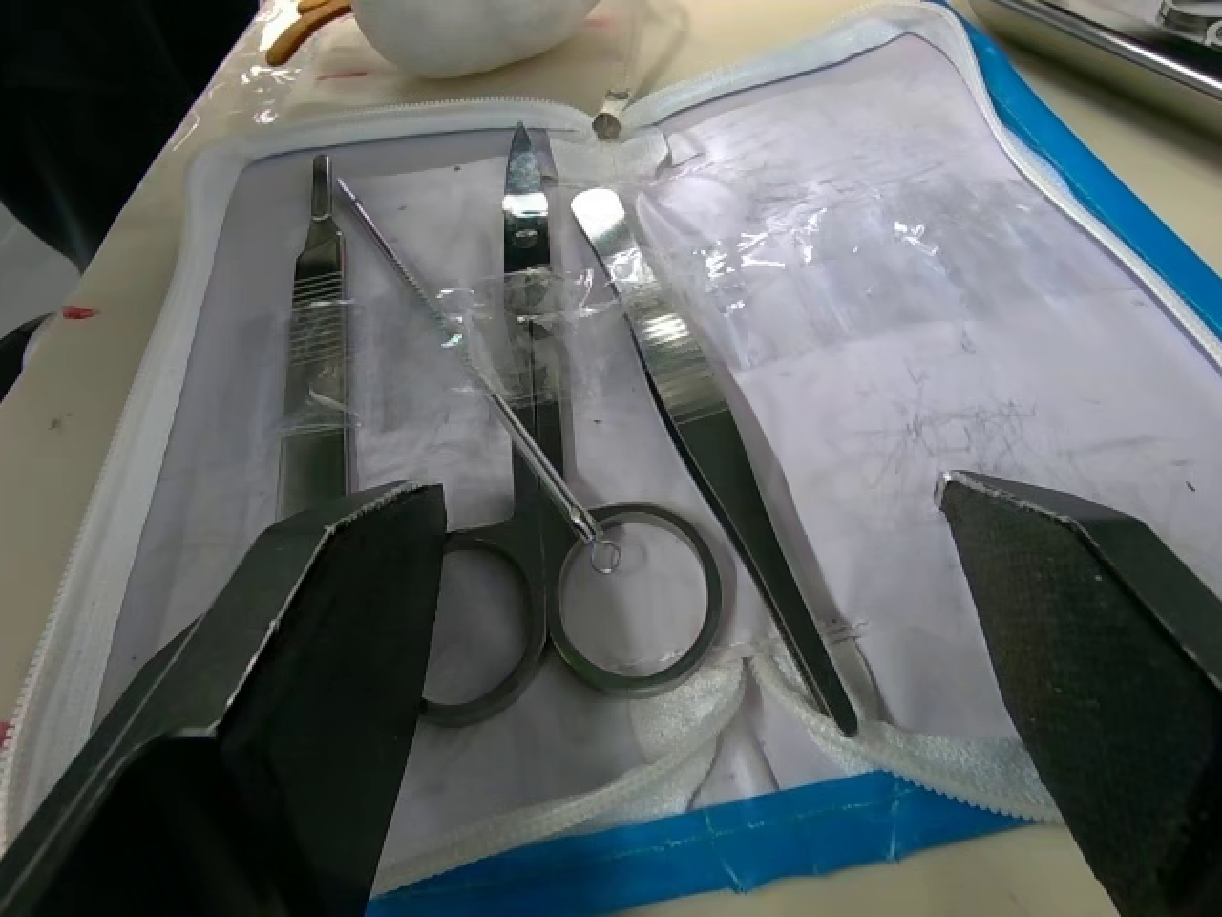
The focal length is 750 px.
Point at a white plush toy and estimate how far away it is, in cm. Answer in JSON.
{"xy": [470, 29], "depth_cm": 18.7}
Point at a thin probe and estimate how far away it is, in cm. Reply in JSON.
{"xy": [529, 446], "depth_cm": 12.0}
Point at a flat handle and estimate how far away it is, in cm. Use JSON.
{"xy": [316, 383], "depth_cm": 13.3}
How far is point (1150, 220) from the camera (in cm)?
13.7
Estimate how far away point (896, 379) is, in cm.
12.4
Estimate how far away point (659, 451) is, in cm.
12.0
